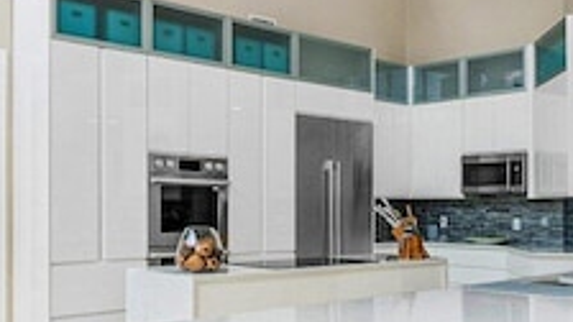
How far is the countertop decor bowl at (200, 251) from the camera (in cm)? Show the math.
Edge pixels: (175, 250), (225, 250)
True size ≈ 26.6 cm
Apparent size = 225 − 175 = 50 px
Focal length ≈ 710 px
Distance from the camera = focal length × true size / apparent size = 710 × 26.6 / 50 = 377.7 cm
